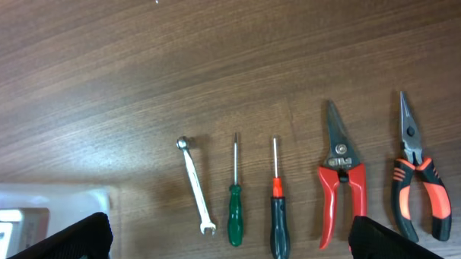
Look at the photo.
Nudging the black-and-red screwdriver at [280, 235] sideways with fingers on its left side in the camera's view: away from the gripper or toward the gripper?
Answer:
away from the gripper
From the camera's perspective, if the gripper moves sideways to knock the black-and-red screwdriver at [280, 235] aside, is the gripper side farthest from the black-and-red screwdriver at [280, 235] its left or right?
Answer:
left
